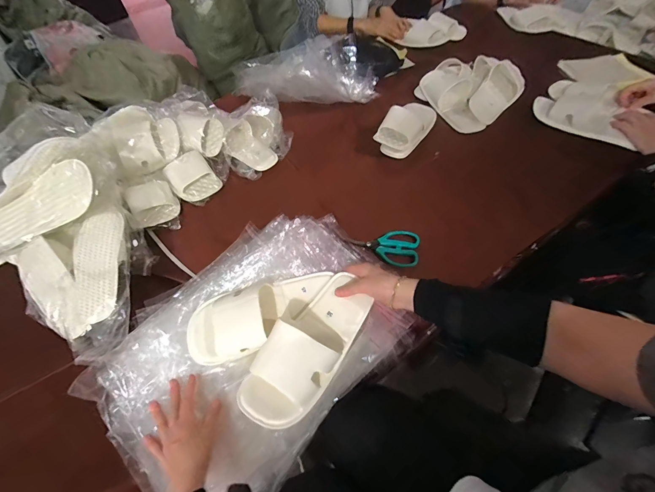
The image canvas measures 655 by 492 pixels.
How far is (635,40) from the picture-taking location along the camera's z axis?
46.90 inches

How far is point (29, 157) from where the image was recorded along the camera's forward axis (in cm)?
57.3

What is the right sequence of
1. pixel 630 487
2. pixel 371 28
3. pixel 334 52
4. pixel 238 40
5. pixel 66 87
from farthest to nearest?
1. pixel 238 40
2. pixel 66 87
3. pixel 371 28
4. pixel 334 52
5. pixel 630 487

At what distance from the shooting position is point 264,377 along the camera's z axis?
0.44m

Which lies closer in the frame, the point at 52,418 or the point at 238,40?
the point at 52,418

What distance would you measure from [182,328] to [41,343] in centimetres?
36.2

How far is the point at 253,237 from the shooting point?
595 millimetres

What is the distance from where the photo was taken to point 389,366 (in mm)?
516

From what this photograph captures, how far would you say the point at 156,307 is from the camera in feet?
1.79

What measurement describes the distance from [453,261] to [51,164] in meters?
1.01

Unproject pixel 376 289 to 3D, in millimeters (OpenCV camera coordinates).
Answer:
(79, 70, 484)

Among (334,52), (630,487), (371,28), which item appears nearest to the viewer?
(630,487)

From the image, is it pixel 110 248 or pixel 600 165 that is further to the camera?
pixel 600 165

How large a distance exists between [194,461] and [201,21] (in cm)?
213.9

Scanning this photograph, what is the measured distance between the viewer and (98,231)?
0.59 meters

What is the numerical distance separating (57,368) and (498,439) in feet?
2.64

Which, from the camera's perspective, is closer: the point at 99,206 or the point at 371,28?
the point at 99,206

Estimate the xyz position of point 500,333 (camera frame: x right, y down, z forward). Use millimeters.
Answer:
(232, 117, 403)

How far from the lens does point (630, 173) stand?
2.424ft

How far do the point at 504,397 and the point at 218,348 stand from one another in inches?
17.73

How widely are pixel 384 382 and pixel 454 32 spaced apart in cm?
122.9

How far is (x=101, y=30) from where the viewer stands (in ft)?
6.79

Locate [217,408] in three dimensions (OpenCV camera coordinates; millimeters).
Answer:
(-165, 244, 451)
